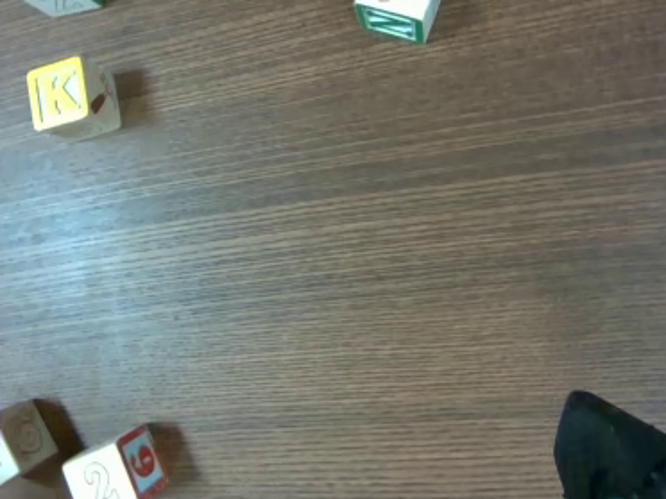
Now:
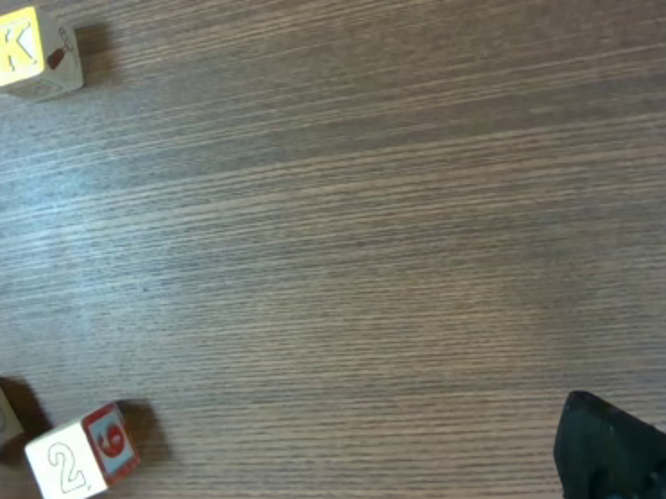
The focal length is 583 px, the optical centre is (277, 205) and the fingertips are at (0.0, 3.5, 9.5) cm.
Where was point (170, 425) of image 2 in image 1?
[198, 448]
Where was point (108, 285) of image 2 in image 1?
[141, 313]
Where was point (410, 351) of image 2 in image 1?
[427, 380]
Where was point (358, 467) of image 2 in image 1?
[377, 490]
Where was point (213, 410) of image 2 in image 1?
[239, 433]
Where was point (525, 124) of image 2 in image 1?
[533, 169]
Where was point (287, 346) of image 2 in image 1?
[309, 373]
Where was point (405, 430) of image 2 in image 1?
[421, 455]
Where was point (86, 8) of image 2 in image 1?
[125, 55]
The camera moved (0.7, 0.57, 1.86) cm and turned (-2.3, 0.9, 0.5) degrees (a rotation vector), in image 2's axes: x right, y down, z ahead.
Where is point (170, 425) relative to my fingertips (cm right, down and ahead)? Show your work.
In image 1: (198, 448)
Lens distortion: small
Without the rotation = (198, 448) rotated by (2.3, -0.9, -0.5) degrees = (192, 422)
Parallax in x = 192 - 170 = 22 px
Pixels from centre = 192 - 277 = -85 px
Depth = (focal length × move right - pixels from centre × move ahead) / parallax = (583 × 0.7 - (-85) × 1.86) / 22 = (408.1 - (-158.1)) / 22 = 566.2 / 22 = 25.7 cm
Right of the camera = (x - centre x) × depth / focal length = (170 - 277) × 25.7 / 583 = -4.7 cm
Down from the camera = (y - centre y) × depth / focal length = (425 - 205) × 25.7 / 583 = 9.7 cm
Offset = (right, down, depth) - fingertips = (-4.7, 9.7, 25.7) - (0.0, 3.5, 9.5) = (-4.7, 6.2, 16.2) cm
Would the fingertips close on that exact spot? no
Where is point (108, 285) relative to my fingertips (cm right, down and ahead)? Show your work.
In image 1: (141, 313)
Lens distortion: small
Without the rotation = (141, 313) rotated by (2.3, -0.9, -0.5) degrees = (133, 291)
Parallax in x = 133 - 108 = 25 px
Pixels from centre = 133 - 277 = -144 px
Depth = (focal length × move right - pixels from centre × move ahead) / parallax = (583 × 0.7 - (-144) × 1.86) / 25 = (408.1 - (-267.84)) / 25 = 675.94 / 25 = 27.0 cm
Right of the camera = (x - centre x) × depth / focal length = (108 - 277) × 27.0 / 583 = -7.8 cm
Down from the camera = (y - centre y) × depth / focal length = (285 - 205) × 27.0 / 583 = 3.7 cm
Offset = (right, down, depth) - fingertips = (-7.8, 3.7, 27.0) - (0.0, 3.5, 9.5) = (-7.8, 0.2, 17.5) cm
Would the fingertips close on that exact spot? no
